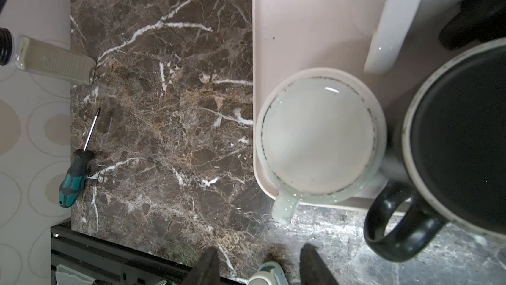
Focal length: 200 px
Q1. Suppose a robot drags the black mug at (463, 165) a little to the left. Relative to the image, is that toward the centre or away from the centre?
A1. toward the centre

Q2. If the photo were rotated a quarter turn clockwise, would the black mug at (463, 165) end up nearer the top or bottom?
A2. bottom

